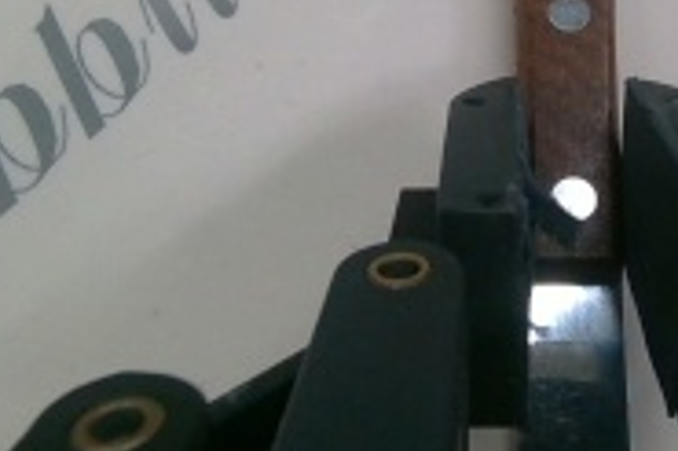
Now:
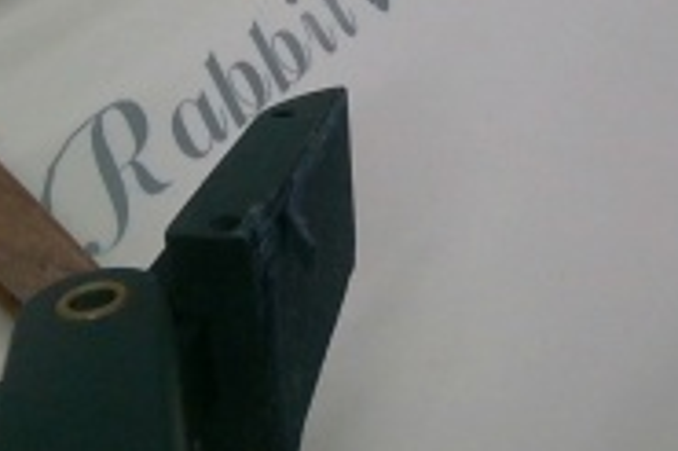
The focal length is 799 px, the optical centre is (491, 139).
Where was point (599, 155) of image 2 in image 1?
hidden
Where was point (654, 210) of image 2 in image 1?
out of view
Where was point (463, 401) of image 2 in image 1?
out of view
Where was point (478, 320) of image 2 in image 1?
out of view
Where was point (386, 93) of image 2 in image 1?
[285, 119]
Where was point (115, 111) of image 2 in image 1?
out of view
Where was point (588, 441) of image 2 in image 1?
out of view
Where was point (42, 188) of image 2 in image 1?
out of view
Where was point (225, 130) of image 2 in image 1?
out of view
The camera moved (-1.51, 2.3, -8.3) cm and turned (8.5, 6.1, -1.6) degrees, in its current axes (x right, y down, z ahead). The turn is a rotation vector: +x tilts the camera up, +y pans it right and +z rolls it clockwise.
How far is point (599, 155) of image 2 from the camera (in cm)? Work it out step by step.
Same point in image 1: hidden, so can't triangulate
Depth by eye: about 20.4 cm
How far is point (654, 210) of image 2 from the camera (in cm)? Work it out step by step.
Same point in image 1: out of view, so can't triangulate
Depth by eye: about 20.2 cm
